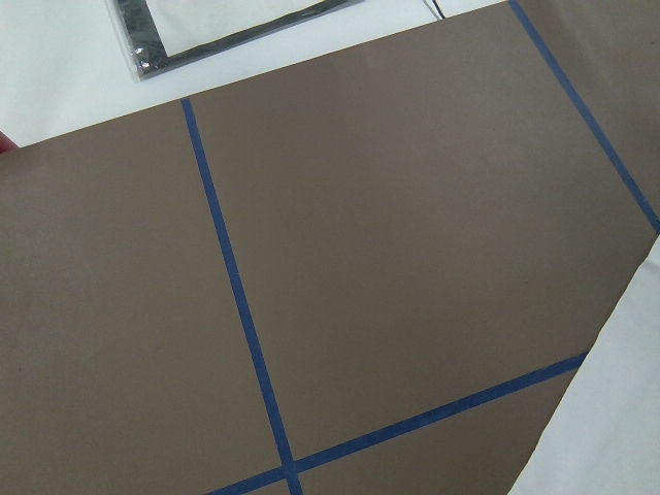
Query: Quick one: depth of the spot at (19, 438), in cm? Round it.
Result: 42 centimetres
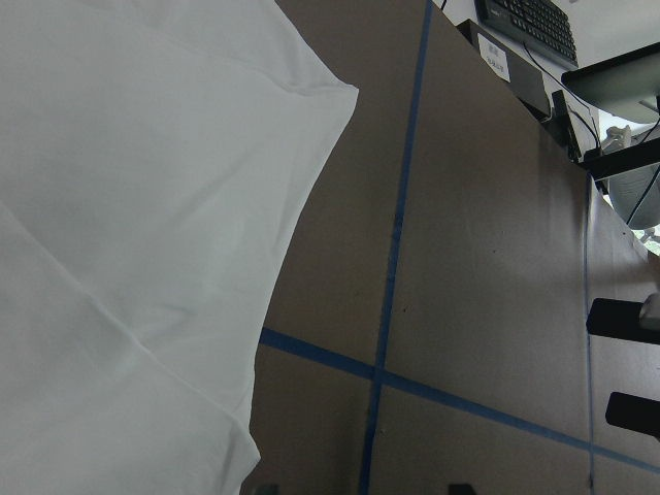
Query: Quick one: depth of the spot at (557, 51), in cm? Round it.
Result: 104 centimetres
